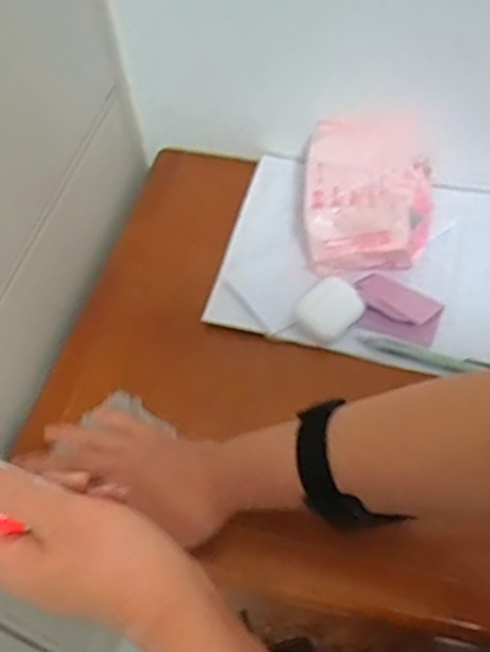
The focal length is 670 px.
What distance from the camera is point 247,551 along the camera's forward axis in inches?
18.65

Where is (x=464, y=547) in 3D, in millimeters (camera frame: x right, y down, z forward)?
(155, 157, 455)

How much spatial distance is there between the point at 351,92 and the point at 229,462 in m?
0.529

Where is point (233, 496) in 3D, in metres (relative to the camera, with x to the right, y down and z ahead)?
(-0.008, 0.111, 0.428)

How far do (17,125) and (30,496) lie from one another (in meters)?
0.357

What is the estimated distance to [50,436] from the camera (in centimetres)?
52.1

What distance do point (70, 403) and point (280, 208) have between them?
0.266m

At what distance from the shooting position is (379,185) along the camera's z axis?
1.924ft

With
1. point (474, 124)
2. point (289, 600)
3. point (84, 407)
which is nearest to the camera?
point (289, 600)

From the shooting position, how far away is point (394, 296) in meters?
0.576

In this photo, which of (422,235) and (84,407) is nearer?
(84,407)

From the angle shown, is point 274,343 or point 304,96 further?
point 304,96

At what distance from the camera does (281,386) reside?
0.551m

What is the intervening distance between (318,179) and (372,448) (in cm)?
31.0

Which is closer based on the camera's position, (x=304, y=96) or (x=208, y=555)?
(x=208, y=555)

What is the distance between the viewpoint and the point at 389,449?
1.166 ft

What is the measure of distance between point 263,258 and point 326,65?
298 mm

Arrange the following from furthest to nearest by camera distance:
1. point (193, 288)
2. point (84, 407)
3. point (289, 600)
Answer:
point (193, 288) > point (84, 407) > point (289, 600)

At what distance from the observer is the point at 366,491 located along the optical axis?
1.225ft

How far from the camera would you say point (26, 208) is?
1.871 ft

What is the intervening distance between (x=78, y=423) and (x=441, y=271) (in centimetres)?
33.4

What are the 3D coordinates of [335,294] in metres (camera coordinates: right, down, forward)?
(0.077, -0.026, 0.573)

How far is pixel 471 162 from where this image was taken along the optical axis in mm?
803
